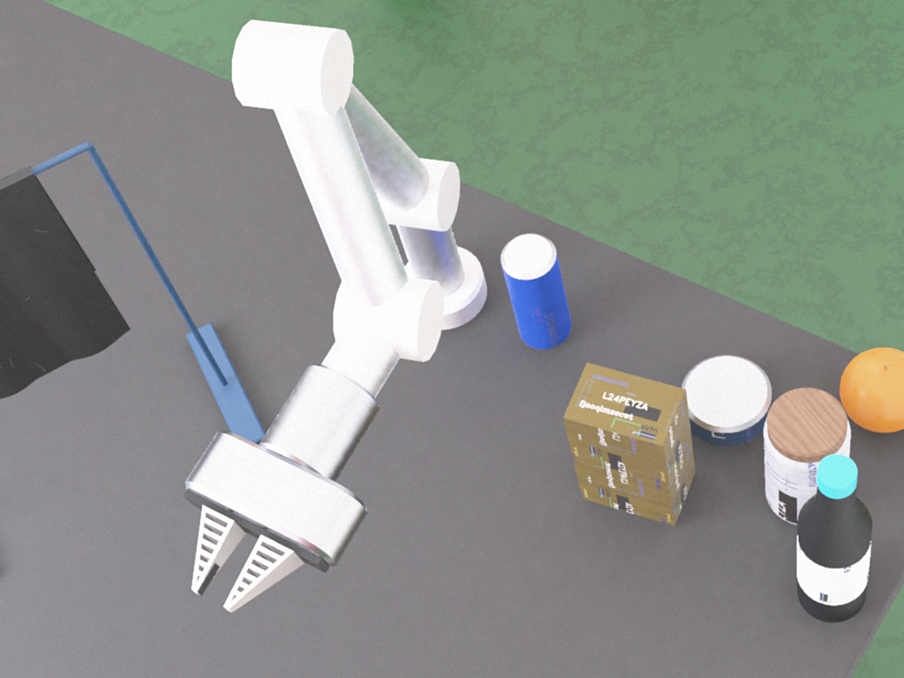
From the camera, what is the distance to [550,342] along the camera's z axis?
1.630 m

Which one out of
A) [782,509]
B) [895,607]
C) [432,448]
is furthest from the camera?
[895,607]

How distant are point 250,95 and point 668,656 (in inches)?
24.29

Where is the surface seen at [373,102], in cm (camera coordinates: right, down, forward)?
(-12.7, -38.4, 266.6)

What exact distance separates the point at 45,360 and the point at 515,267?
444 mm

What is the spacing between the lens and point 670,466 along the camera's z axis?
1.433m

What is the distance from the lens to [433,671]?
1484 millimetres

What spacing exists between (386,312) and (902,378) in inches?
19.49

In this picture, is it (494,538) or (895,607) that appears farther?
(895,607)

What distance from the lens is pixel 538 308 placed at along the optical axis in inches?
62.09

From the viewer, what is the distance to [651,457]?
4.644ft

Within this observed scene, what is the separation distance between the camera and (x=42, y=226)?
139.0 cm

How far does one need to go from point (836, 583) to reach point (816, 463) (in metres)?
0.102

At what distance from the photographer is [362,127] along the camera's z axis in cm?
133.7

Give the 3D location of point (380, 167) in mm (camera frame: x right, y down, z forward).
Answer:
(-61, -148, 1411)

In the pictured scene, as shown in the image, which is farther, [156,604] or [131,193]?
[131,193]

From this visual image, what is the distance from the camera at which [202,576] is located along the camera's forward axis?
125.8cm
